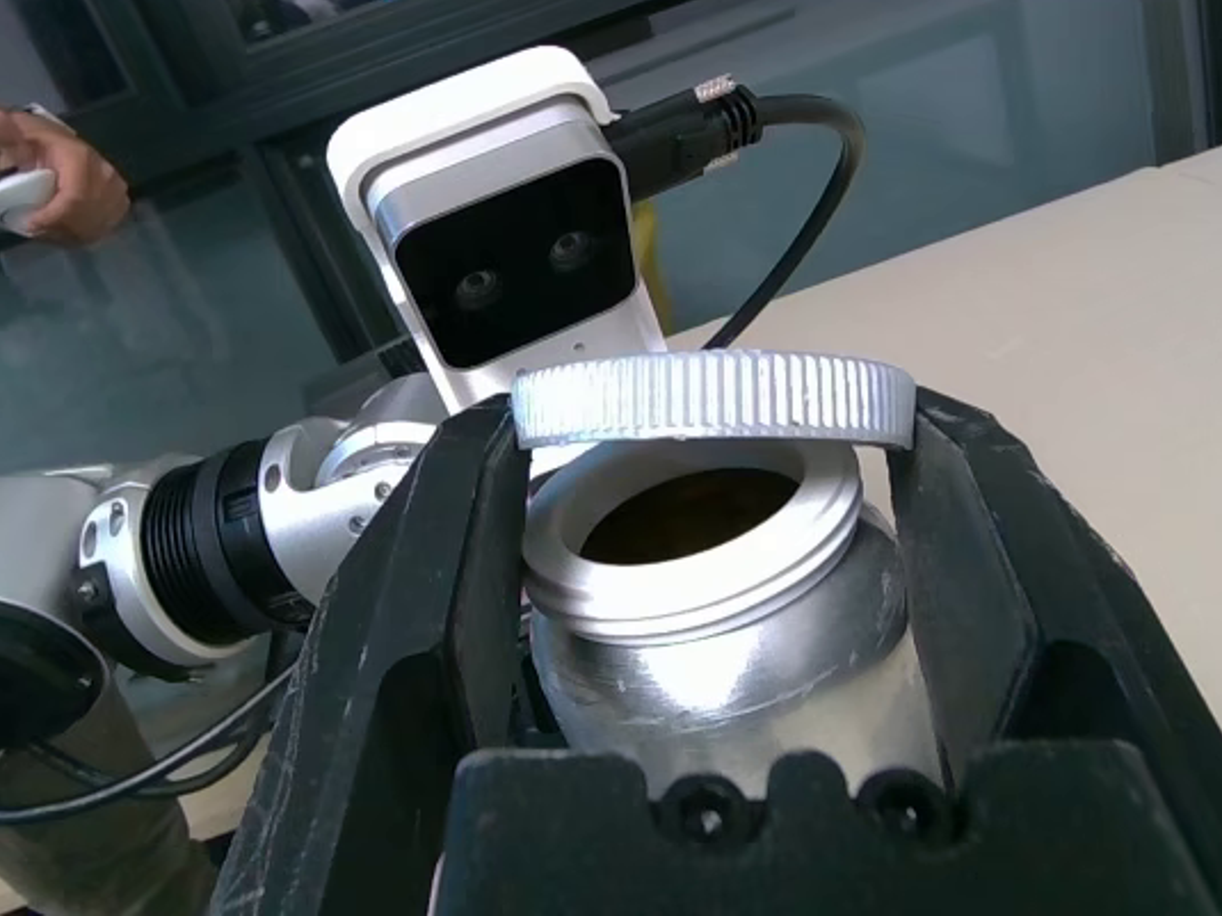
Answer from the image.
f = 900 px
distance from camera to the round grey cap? about 4.5 inches
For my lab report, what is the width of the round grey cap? about 0.5 inches
